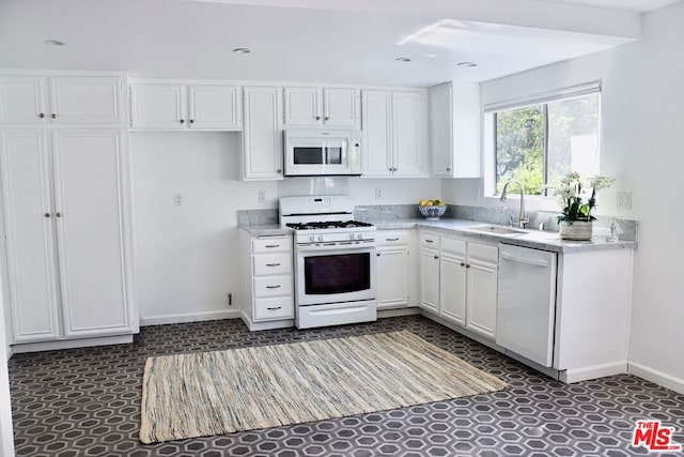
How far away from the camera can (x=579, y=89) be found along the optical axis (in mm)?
4148

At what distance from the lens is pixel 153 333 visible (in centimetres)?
496

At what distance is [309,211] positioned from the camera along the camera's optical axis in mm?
5488

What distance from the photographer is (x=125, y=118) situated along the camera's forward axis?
4461 mm

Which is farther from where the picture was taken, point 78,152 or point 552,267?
point 78,152

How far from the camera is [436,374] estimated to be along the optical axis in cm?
383

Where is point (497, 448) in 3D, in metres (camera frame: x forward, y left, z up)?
(2.78, -0.77, -1.10)

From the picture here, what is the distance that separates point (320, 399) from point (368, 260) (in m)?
1.92

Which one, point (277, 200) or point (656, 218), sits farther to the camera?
point (277, 200)

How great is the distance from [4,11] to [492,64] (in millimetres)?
3335

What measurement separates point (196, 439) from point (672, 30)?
365 cm

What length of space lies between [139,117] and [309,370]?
266 centimetres

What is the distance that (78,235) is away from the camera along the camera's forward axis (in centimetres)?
446

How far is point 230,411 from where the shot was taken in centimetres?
326

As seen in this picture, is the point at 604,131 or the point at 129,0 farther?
the point at 604,131

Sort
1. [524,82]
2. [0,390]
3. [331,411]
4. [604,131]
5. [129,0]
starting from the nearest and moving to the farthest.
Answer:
[0,390]
[129,0]
[331,411]
[604,131]
[524,82]

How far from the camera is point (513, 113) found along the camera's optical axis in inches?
201

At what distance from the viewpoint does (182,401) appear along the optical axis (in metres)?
3.41

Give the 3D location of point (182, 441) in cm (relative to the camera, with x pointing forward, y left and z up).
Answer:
(291, 83, -111)

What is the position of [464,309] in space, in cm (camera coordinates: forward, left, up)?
(462, -101, -67)

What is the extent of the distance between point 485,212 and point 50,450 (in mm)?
4023

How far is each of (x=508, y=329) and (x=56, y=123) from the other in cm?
376

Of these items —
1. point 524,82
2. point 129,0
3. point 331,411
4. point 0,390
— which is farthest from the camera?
point 524,82
